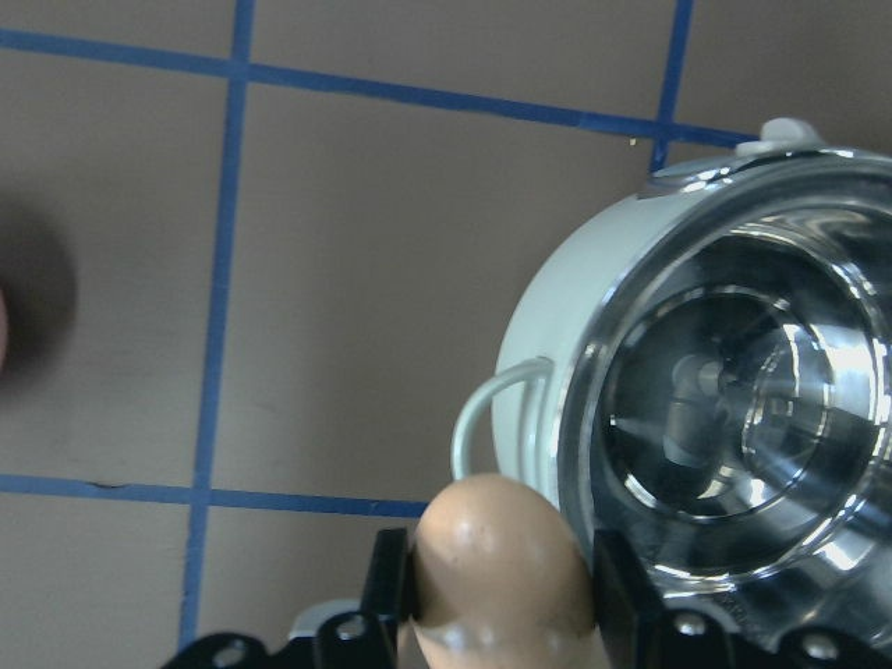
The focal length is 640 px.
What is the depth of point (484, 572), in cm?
14.4
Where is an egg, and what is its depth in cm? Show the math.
Position in the image: (489, 558)
Opposite edges: (414, 571), (587, 571)
Size in pixels = 587 - 414 = 173 px
True size ≈ 4.0 cm
Distance from the camera = focal length * true size / size in pixels = 640 * 4.0 / 173 = 14.8 cm
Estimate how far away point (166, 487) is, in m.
0.372
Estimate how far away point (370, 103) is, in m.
0.360
